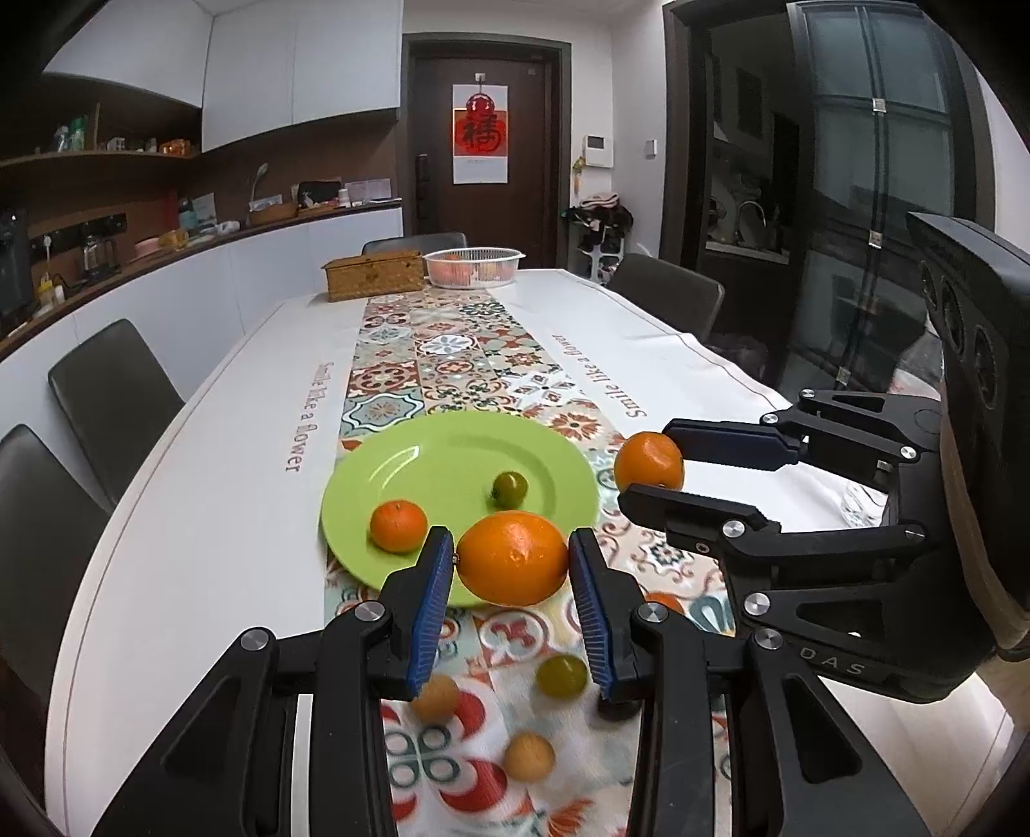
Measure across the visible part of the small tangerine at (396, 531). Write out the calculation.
Physical span ≈ 3.8 cm
Edges: (391, 553), (405, 500)
Apparent span = √((405 - 391)² + (553 - 500)²) = 55 px
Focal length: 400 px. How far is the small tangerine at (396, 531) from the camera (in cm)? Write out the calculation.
Distance = focal length · physical span / apparent span = 400 · 3.8 / 55 = 27.6 cm
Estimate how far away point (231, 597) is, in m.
0.225
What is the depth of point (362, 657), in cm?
6.5
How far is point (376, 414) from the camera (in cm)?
43.7
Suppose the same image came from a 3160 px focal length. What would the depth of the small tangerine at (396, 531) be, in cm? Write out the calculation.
Distance = focal length · physical span / apparent span = 3160 · 3.8 / 55 = 218.3 cm
